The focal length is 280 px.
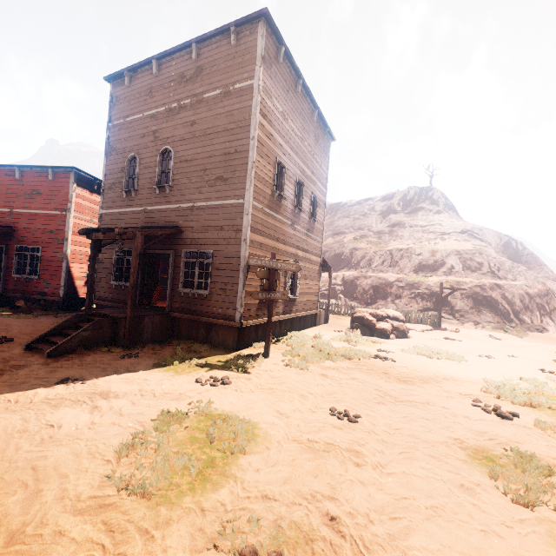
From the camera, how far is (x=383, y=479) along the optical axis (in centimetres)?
361

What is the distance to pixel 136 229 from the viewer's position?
29.0 ft

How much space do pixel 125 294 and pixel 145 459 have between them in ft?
30.5

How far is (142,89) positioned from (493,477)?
52.5ft

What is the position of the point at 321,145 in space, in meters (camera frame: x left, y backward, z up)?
(-2.31, -14.96, 7.13)

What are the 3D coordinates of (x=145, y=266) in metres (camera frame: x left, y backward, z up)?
(5.35, -11.23, 0.47)

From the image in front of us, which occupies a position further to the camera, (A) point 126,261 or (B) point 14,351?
(A) point 126,261

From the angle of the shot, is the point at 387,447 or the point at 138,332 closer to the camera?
the point at 387,447

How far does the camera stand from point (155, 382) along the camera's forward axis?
6.18 meters

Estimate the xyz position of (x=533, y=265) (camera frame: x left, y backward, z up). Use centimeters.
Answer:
(-3532, -3838, 174)

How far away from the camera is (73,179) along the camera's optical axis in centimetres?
1315

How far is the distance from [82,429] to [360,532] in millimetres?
4034

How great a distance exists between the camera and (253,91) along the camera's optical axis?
9.23 m

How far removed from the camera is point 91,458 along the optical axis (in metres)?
3.62

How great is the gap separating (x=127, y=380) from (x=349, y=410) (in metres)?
4.87

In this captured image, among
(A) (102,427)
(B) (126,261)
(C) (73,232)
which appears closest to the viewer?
(A) (102,427)

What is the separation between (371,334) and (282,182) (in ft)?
28.0

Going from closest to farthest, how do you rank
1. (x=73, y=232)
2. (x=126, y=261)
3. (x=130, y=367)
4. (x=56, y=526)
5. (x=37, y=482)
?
(x=56, y=526)
(x=37, y=482)
(x=130, y=367)
(x=126, y=261)
(x=73, y=232)

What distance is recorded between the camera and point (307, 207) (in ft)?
45.3

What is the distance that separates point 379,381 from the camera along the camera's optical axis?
23.7 ft

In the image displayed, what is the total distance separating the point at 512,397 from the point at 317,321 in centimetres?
1008

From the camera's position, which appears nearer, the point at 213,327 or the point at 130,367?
the point at 130,367

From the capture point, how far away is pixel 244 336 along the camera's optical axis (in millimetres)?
9539
